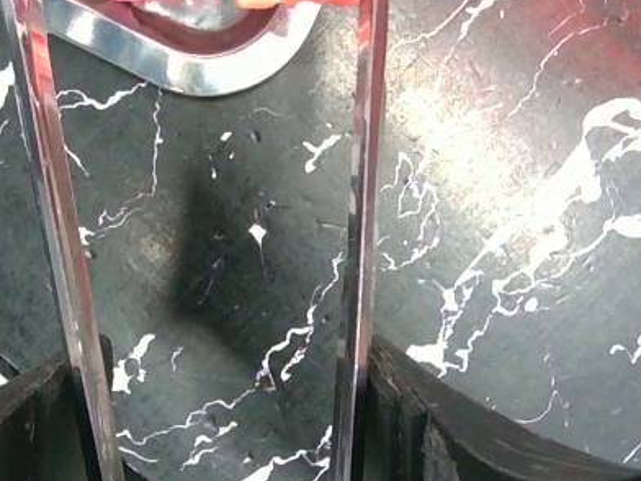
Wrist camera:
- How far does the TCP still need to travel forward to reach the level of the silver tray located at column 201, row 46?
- Roughly 10.3 centimeters
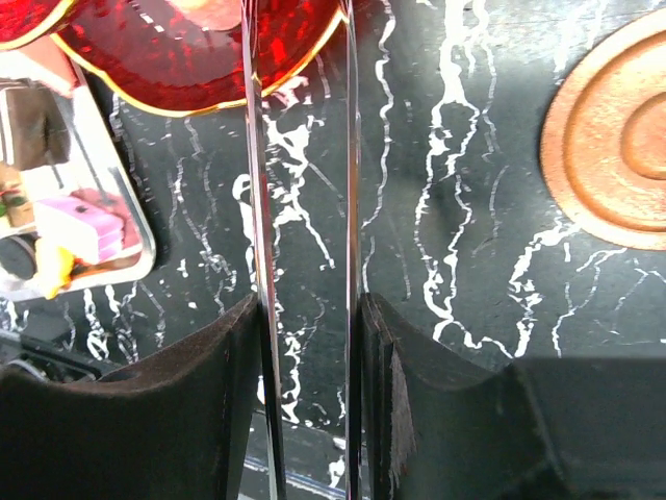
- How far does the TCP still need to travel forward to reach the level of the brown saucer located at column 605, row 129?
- Roughly 8.4 centimeters
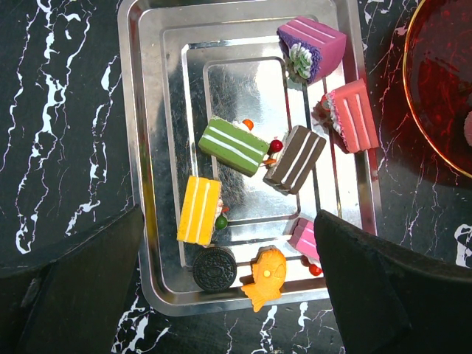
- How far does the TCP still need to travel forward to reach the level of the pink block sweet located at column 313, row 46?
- Roughly 19.0 centimeters
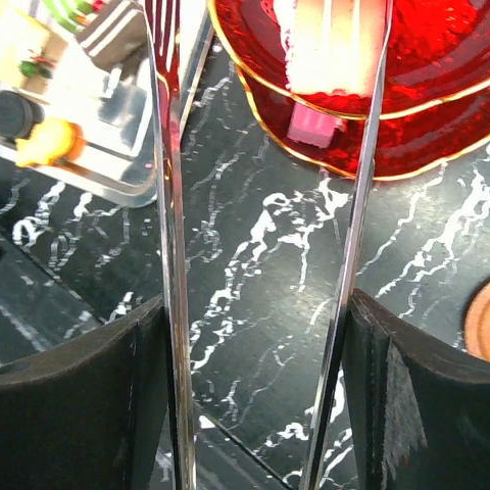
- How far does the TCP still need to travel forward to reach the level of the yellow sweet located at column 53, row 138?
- Roughly 24.7 centimeters
